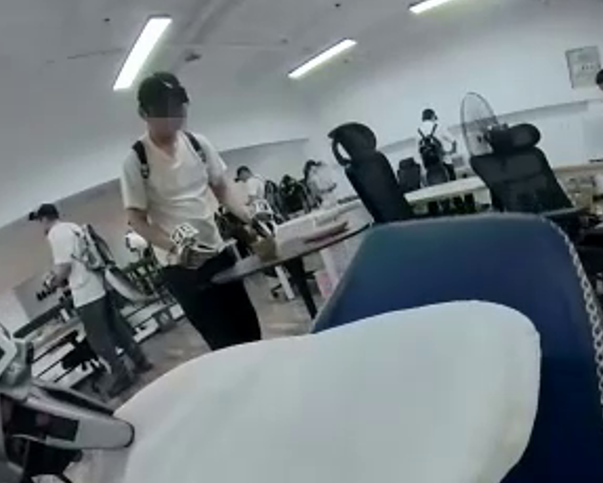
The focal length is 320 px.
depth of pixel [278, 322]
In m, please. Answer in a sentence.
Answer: The depth of pixel [278, 322] is 3.14 metres.
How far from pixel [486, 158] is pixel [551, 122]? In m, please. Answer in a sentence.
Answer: The straight-line distance between pixel [551, 122] and pixel [486, 158] is 4.29 metres.
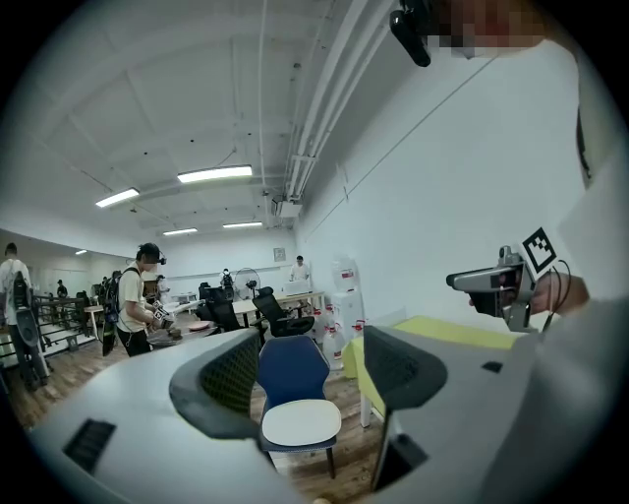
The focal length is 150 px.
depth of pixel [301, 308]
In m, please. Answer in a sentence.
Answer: The depth of pixel [301, 308] is 2.44 metres.
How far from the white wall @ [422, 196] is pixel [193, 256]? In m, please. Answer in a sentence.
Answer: The straight-line distance between pixel [193, 256] and the white wall @ [422, 196] is 7.31 metres.
